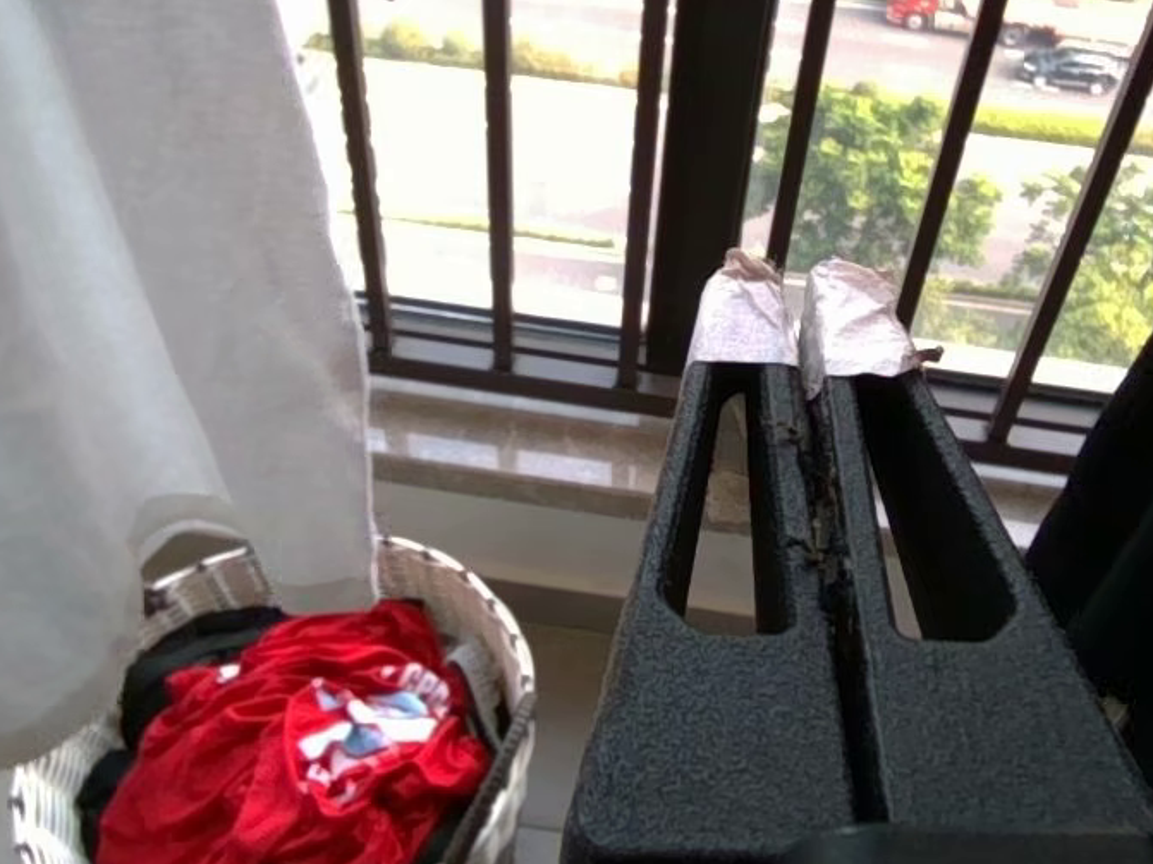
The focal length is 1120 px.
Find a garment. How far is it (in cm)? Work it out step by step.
Location: (308, 751)
Edges: (136, 761), (488, 761)
Size in pixels = 488 - 136 = 352 px
Actual size ≈ 25.9 cm
Depth = focal length · actual size / size in pixels = 1120 · 25.9 / 352 = 82.4 cm
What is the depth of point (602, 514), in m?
1.182
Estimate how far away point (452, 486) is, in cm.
117.3
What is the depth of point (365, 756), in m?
0.814
